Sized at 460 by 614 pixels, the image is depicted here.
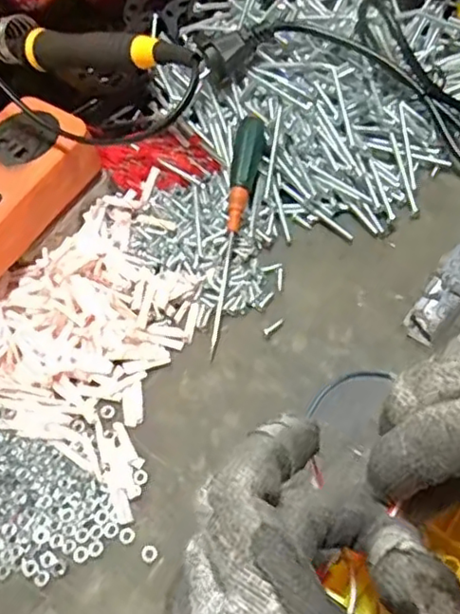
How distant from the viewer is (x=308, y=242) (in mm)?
366

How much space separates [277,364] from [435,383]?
136 millimetres

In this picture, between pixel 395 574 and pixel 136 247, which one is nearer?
pixel 395 574

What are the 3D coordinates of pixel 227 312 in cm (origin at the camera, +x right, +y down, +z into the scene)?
(-0.2, 0.3, 34.3)

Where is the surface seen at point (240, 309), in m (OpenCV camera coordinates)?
(0.006, 0.001, 0.342)

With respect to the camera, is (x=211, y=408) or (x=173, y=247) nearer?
(x=211, y=408)

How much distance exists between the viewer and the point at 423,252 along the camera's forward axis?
349 mm

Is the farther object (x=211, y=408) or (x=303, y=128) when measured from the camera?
(x=303, y=128)

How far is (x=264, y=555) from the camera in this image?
17.1 cm

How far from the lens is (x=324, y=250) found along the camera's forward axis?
361mm

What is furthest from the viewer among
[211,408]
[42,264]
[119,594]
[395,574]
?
[42,264]

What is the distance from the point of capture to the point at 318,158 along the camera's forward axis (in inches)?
14.71

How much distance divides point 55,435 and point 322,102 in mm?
251

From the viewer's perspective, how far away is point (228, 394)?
32.3cm

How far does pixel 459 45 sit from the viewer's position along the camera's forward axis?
425 millimetres

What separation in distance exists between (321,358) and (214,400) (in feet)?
0.197

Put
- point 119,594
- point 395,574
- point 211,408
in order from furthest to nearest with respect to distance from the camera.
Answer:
1. point 211,408
2. point 119,594
3. point 395,574

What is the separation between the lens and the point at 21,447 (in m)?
0.312

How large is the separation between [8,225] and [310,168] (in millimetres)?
176

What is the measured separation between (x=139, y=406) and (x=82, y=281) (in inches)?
3.01

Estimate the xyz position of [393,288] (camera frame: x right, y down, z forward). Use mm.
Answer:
(90, -11, 341)

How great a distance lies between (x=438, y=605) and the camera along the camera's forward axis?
173 millimetres
